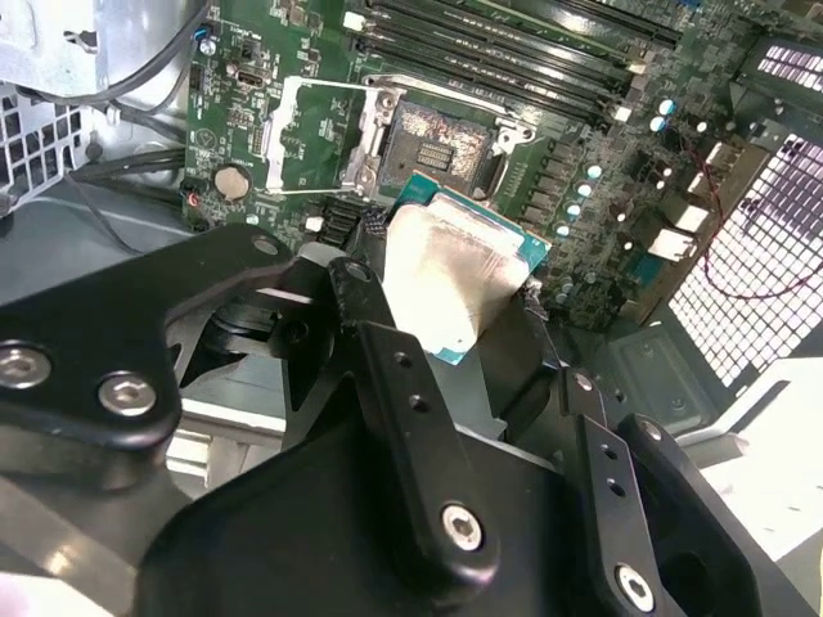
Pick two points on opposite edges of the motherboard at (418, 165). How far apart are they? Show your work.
Physical size: about 31.9 cm
Endpoints: (187, 165), (733, 165)
Size in pixels = 733 - 187 = 546 px
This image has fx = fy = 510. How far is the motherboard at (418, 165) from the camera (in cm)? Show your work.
Distance from the camera = focal length * physical size / size in pixels = 510 * 31.9 / 546 = 29.8 cm
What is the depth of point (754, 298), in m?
0.252
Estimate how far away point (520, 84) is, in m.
0.277
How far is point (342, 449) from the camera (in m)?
0.073
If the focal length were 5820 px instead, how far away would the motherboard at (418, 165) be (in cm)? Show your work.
Distance from the camera = focal length * physical size / size in pixels = 5820 * 31.9 / 546 = 340.0 cm
